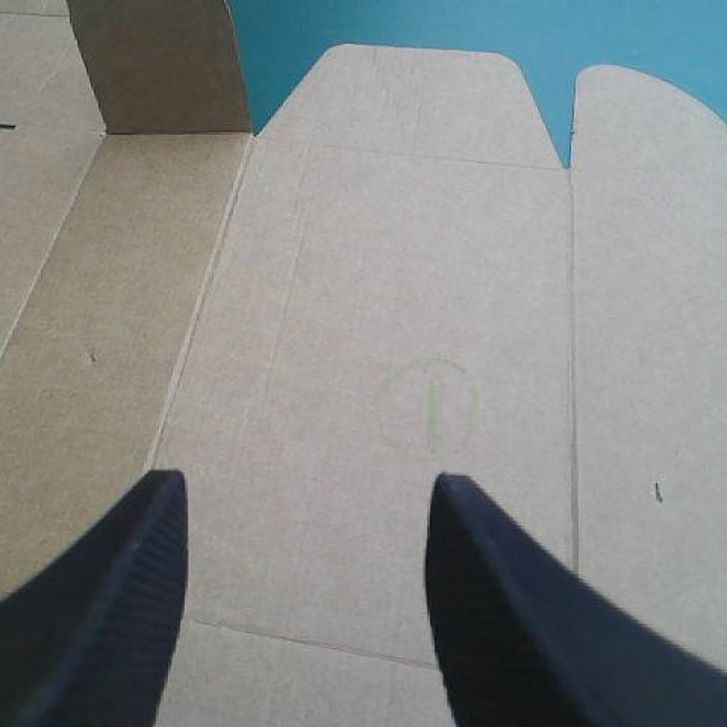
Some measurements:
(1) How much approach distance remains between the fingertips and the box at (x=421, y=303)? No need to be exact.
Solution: 26 centimeters
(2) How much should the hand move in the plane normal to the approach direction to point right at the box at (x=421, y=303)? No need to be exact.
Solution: right 6 centimeters, down 5 centimeters
